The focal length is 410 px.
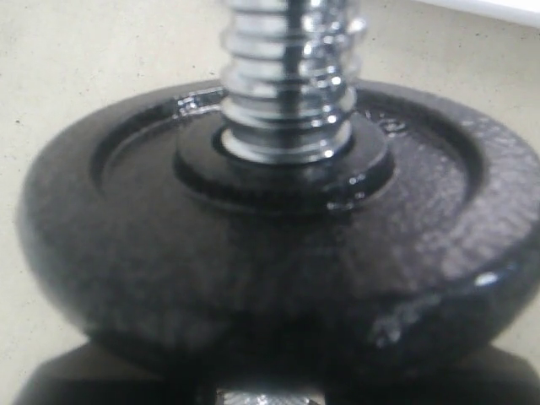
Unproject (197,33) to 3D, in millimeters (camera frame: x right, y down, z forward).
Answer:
(-41, -87, 242)

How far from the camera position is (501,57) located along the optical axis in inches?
8.14

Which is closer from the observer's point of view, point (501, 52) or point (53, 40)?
point (501, 52)

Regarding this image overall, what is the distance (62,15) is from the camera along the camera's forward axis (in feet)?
0.879

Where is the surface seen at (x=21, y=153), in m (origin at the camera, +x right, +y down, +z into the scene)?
(-0.158, -0.020, 0.268)

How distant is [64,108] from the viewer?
0.263m

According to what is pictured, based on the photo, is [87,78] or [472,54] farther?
[87,78]

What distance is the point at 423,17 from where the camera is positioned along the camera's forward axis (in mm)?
218

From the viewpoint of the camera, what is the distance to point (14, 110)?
0.891 ft

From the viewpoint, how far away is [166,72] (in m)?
0.245

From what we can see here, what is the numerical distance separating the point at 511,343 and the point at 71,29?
0.304m

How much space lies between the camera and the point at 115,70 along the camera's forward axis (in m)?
0.255

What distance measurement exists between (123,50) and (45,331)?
0.178 metres

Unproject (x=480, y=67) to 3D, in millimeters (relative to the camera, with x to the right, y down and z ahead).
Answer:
(106, -58, 209)

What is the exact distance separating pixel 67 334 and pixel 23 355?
3.4 cm

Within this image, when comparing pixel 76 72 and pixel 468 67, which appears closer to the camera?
pixel 468 67

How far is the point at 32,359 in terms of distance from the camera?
0.847 feet

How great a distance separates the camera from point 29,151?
0.876ft

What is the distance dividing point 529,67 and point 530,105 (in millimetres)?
19

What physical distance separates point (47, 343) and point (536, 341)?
0.880 feet

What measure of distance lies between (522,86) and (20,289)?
0.307m
